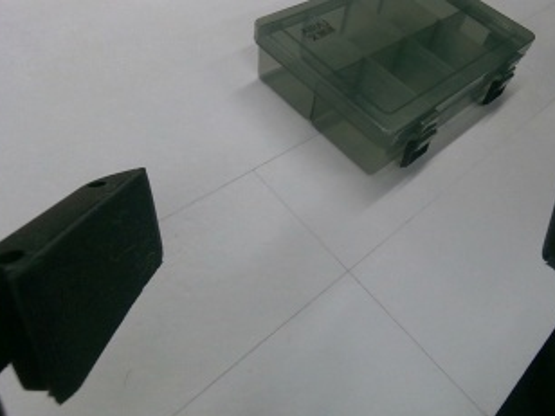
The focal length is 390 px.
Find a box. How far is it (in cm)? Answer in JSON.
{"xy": [377, 65], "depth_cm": 27.7}
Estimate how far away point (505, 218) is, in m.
0.28
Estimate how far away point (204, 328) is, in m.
0.20
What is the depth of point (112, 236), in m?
0.07
